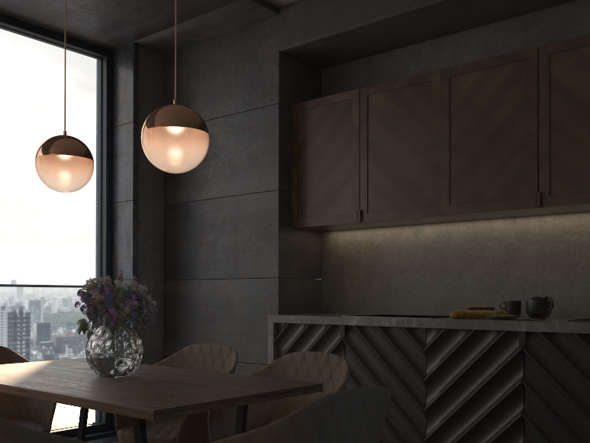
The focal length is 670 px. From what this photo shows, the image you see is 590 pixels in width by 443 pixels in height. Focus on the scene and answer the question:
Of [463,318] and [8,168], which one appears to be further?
[8,168]

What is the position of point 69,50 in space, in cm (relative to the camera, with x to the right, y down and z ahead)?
(-169, -127, 514)

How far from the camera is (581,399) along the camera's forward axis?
3.23 metres

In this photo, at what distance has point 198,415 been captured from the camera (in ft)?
9.39

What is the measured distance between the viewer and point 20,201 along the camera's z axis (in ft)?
15.5

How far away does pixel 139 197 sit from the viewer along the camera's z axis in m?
5.20

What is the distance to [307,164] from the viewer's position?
15.4ft

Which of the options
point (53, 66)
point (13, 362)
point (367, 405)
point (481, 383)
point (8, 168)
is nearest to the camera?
point (367, 405)

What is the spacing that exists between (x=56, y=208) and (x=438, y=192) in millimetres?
2744

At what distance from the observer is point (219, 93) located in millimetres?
5095

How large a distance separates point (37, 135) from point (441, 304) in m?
3.07

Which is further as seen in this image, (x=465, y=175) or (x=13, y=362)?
(x=465, y=175)

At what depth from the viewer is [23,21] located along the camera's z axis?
4.82 m

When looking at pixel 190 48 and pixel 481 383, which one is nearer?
pixel 481 383

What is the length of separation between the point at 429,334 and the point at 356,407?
2114mm

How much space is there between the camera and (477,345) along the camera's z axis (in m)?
3.59

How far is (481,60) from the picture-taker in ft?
13.0

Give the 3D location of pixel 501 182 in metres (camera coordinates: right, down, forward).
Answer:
(1.14, -0.21, 3.83)

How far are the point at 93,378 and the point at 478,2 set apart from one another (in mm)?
3017

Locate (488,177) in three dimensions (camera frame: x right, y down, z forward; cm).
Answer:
(109, -24, 388)

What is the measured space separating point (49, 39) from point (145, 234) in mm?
1561

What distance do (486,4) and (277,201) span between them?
174 centimetres

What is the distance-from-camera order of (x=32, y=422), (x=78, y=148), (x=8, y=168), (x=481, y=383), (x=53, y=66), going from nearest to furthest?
(x=78, y=148) < (x=32, y=422) < (x=481, y=383) < (x=8, y=168) < (x=53, y=66)
